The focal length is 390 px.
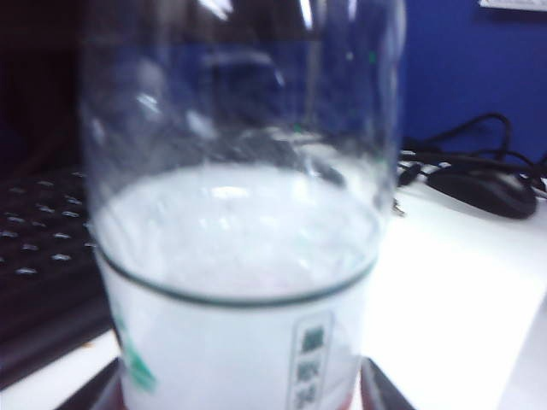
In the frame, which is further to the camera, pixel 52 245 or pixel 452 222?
pixel 452 222

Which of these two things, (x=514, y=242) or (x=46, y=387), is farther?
(x=514, y=242)

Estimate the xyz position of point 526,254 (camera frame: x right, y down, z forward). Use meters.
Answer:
(0.202, 0.040, 0.320)

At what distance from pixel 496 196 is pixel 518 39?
25.5cm

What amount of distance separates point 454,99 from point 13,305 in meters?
0.575

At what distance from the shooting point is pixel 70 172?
1.052 feet

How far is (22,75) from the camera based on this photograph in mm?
287

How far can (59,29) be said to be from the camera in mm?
255

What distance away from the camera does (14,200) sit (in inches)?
10.97

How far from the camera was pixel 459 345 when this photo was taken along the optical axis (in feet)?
0.752

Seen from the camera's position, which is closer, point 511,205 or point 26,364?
point 26,364

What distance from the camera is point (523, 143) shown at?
52.0 centimetres

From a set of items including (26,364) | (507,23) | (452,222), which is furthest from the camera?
(507,23)

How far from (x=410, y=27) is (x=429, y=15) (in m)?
0.031

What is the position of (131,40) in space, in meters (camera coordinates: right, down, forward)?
(-0.120, -0.133, 0.313)

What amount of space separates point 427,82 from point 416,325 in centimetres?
45.6

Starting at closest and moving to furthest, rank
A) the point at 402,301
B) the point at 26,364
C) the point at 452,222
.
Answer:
1. the point at 26,364
2. the point at 402,301
3. the point at 452,222

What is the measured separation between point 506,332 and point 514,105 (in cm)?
38.7

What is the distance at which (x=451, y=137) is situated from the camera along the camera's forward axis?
587mm

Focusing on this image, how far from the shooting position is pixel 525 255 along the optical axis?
318mm

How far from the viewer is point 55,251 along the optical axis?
0.795 ft

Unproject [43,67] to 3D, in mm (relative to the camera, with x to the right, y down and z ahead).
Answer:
(-179, -104, 293)

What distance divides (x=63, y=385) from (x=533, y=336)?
0.266m
